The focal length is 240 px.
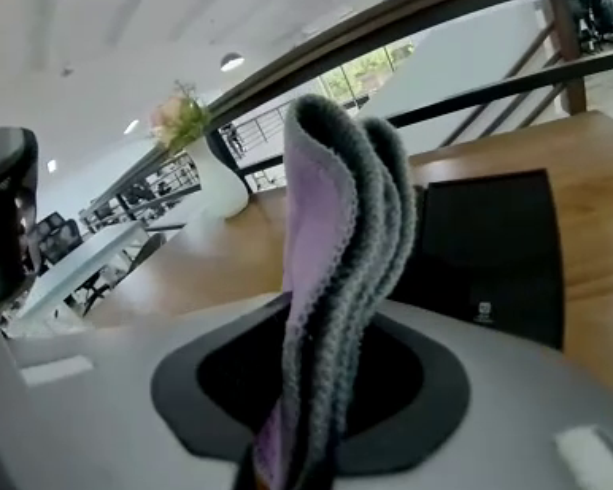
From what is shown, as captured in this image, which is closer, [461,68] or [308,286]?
[308,286]

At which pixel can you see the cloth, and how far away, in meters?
(327, 254), 0.082 meters

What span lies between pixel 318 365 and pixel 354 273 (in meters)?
0.034

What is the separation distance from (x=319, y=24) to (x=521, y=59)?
5.493 metres

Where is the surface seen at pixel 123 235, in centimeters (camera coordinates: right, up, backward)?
(-111.5, 0.2, -130.6)

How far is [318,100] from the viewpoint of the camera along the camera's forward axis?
0.260ft

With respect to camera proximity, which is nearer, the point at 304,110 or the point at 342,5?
the point at 304,110

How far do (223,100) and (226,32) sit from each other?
232.16 inches

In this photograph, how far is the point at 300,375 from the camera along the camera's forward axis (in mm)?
86

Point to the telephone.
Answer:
(488, 235)

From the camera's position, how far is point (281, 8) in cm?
375.9

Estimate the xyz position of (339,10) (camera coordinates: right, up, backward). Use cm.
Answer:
(72.9, 540.5, -386.4)

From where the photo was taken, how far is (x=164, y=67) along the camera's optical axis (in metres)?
4.077

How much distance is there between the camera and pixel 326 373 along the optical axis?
0.080 m

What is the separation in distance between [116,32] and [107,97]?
1.419 meters

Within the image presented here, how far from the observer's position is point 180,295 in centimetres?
41.4

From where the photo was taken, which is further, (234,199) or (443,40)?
(443,40)

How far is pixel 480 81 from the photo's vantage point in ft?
3.979

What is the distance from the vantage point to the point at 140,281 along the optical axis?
0.538 metres
